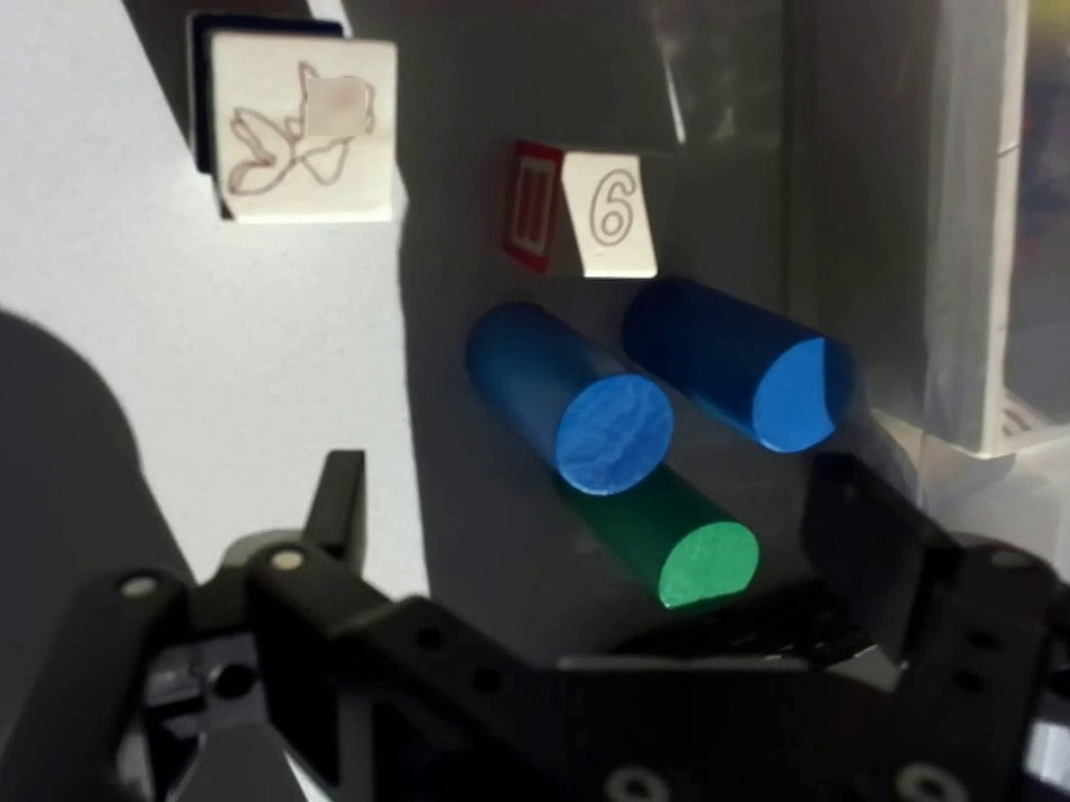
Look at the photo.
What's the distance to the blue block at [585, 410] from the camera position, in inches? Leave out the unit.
6.9
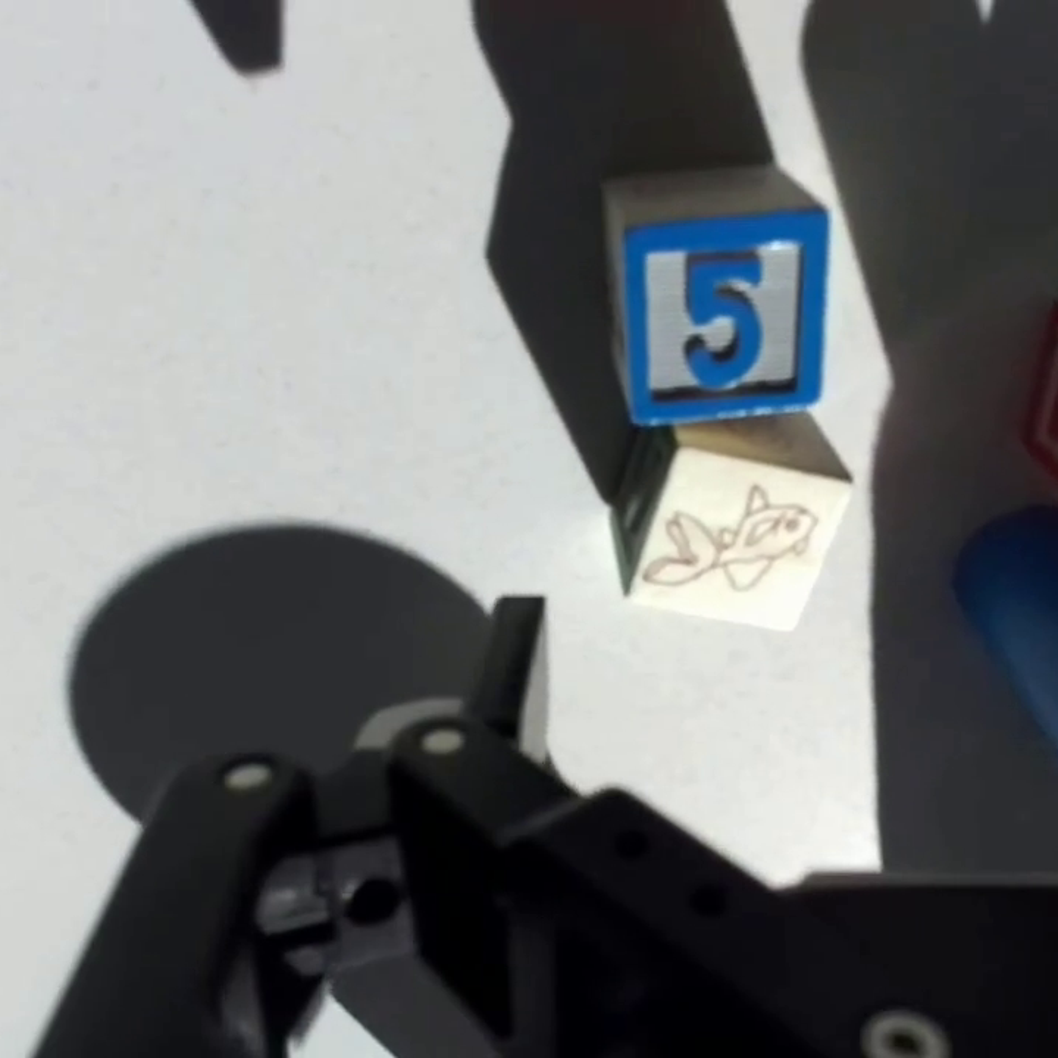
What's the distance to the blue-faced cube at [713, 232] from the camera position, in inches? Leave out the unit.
5.8
